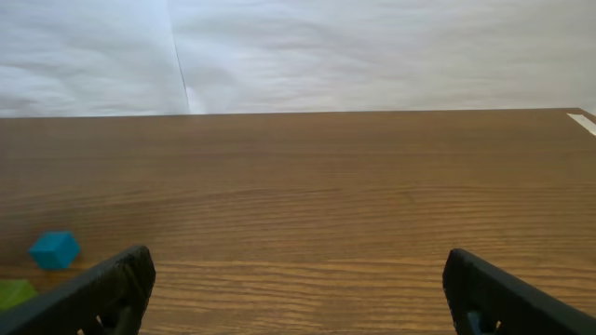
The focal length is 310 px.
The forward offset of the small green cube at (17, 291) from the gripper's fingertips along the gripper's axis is 10 cm.
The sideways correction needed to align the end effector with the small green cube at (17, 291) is 24 cm to the left.
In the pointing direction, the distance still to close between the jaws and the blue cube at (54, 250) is 15 cm.
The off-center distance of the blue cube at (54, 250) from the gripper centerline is 24 cm to the left.
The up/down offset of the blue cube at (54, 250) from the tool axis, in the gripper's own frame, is 14 cm down.
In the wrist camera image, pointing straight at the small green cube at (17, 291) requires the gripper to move down.
